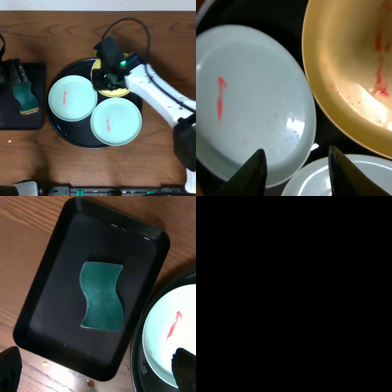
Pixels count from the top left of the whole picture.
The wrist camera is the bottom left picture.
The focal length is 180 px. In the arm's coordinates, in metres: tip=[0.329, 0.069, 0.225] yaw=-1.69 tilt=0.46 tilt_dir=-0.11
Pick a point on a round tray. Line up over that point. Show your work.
Round tray: pixel (194, 269)
Where the gripper would land: (96, 315)
Gap right in the picture ≈ 0.171 m
Gap up in the picture ≈ 0.080 m
Picture right, in the arm's axes = (cos(yaw), sin(yaw)) = (cos(-1.69), sin(-1.69)) = (-0.119, -0.993)
Picture up, in the arm's axes = (-sin(yaw), cos(yaw)) = (0.993, -0.119)
Move = gap right × picture right + gap up × picture up = 0.171 × (-0.119, -0.993) + 0.080 × (0.993, -0.119) = (0.059, -0.179) m
Target = tip + move = (0.329, 0.069) + (0.059, -0.179) = (0.388, -0.110) m
Distance to move = √(0.059² + (-0.179)²) = 0.188 m
Lined up before moving (within 0.02 m)? 0.188 ≥ 0.02, so no
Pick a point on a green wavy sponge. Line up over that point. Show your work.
Green wavy sponge: pixel (101, 297)
Where the gripper would land: (96, 315)
Gap right in the picture ≈ 0.007 m
Gap up in the picture ≈ 0.031 m
Picture right, in the arm's axes = (cos(yaw), sin(yaw)) = (cos(-1.69), sin(-1.69)) = (-0.119, -0.993)
Picture up, in the arm's axes = (-sin(yaw), cos(yaw)) = (0.993, -0.119)
Move = gap right × picture right + gap up × picture up = 0.007 × (-0.119, -0.993) + 0.031 × (0.993, -0.119) = (0.030, -0.011) m
Target = tip + move = (0.329, 0.069) + (0.030, -0.011) = (0.359, 0.058) m
Distance to move = √(0.030² + (-0.011)²) = 0.032 m
Lined up before moving (within 0.02 m)? 0.032 ≥ 0.02, so no
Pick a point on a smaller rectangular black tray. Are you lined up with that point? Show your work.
Smaller rectangular black tray: pixel (52, 261)
Where the gripper would land: (96, 315)
Gap right in the picture ≈ -0.084 m
Gap up in the picture ≈ 0.097 m
Picture right, in the arm's axes = (cos(yaw), sin(yaw)) = (cos(-1.69), sin(-1.69)) = (-0.119, -0.993)
Picture up, in the arm's axes = (-sin(yaw), cos(yaw)) = (0.993, -0.119)
Move = gap right × picture right + gap up × picture up = -0.084 × (-0.119, -0.993) + 0.097 × (0.993, -0.119) = (0.106, 0.072) m
Target = tip + move = (0.329, 0.069) + (0.106, 0.072) = (0.435, 0.141) m
Distance to move = √(0.106² + 0.072²) = 0.128 m
Lined up (within 0.02 m)? 0.128 ≥ 0.02, so no
